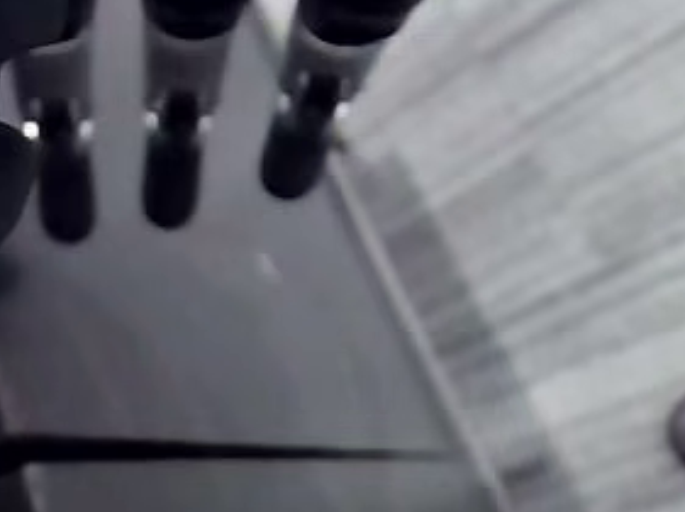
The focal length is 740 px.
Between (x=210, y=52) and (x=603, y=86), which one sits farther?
(x=603, y=86)

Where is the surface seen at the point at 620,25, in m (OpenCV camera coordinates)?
(0.201, -0.171, 0.637)

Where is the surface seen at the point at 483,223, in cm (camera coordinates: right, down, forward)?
(11.2, -2.6, 66.0)

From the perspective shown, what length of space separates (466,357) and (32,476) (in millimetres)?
522

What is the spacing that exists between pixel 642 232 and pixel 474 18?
232 mm

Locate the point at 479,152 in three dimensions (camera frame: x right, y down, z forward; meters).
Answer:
(0.109, -0.085, 0.671)

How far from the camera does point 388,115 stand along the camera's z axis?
71.6 centimetres

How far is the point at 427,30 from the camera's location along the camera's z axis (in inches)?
28.05

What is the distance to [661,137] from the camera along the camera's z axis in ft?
2.01

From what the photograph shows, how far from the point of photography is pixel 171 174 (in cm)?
14.0

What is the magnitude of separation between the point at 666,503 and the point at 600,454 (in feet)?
0.17

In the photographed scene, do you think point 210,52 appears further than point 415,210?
No

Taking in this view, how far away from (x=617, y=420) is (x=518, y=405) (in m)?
0.07

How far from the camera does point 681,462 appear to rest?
1.869 feet

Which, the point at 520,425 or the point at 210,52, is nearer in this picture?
the point at 210,52

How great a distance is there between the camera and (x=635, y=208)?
61.1 cm

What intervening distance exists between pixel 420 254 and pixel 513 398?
143mm

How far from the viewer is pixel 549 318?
62.3cm

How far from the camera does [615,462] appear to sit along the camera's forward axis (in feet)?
1.93

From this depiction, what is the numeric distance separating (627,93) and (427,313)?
0.718ft

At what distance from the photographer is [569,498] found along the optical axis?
0.59m
